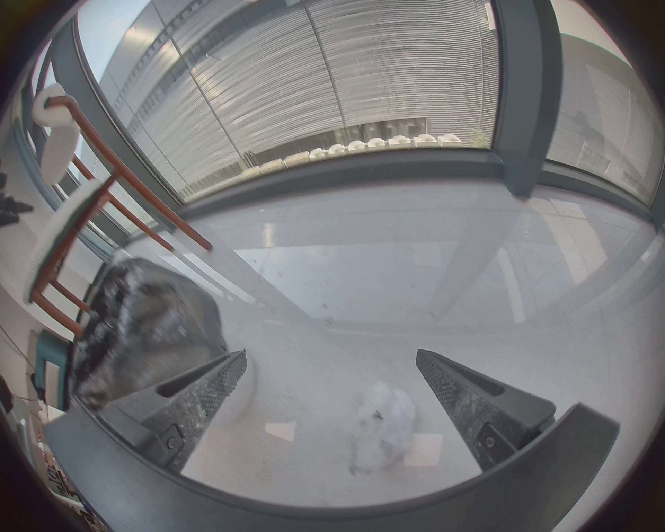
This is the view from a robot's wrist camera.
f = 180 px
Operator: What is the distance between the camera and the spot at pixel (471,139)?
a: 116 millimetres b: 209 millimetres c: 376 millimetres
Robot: c
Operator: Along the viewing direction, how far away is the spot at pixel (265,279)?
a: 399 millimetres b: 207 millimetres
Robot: a
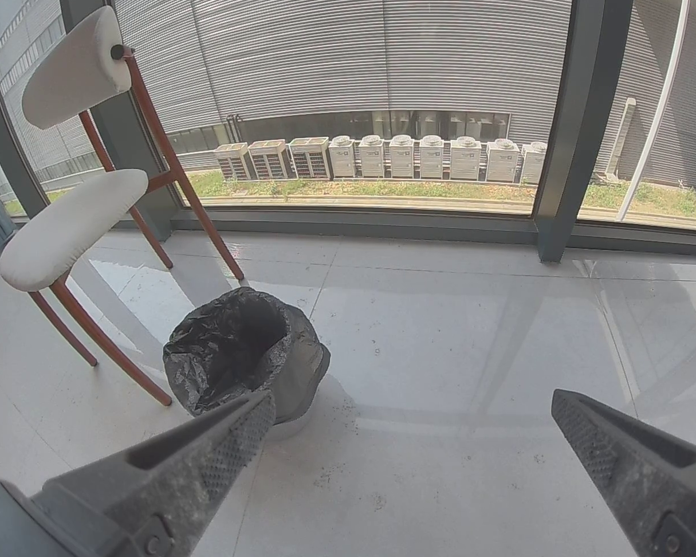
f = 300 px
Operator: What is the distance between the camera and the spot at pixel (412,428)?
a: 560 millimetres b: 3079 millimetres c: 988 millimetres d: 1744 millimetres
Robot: a
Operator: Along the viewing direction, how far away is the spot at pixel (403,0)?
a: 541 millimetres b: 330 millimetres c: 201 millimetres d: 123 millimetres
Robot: a
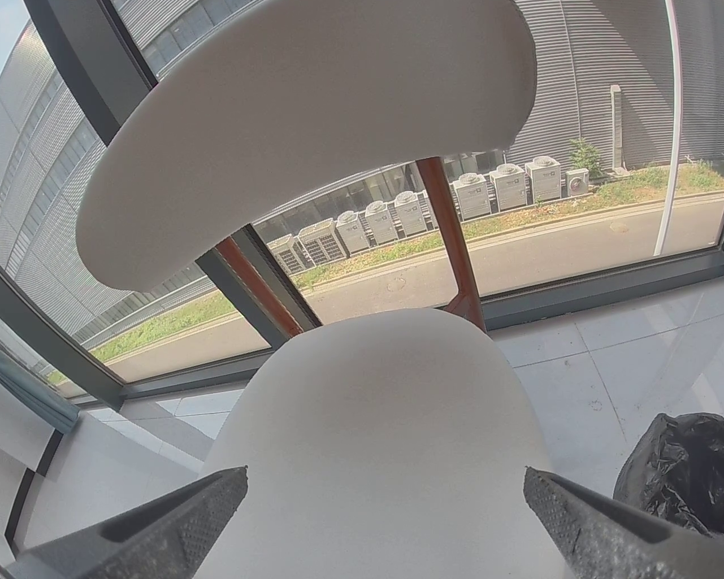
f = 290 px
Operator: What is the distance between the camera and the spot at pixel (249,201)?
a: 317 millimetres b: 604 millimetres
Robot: a
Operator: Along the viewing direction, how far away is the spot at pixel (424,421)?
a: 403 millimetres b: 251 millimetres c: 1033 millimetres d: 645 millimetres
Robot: b
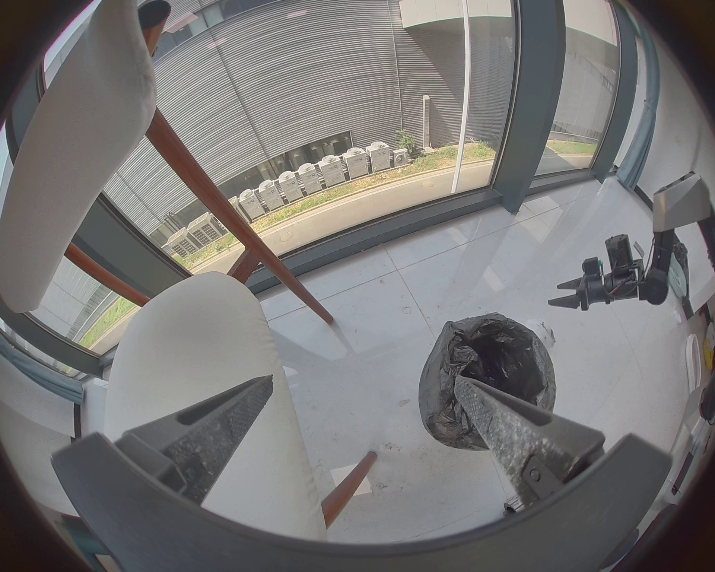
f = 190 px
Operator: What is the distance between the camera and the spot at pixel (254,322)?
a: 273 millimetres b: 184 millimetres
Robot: b
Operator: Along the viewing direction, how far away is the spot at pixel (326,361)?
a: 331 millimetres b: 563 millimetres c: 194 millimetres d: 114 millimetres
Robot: b
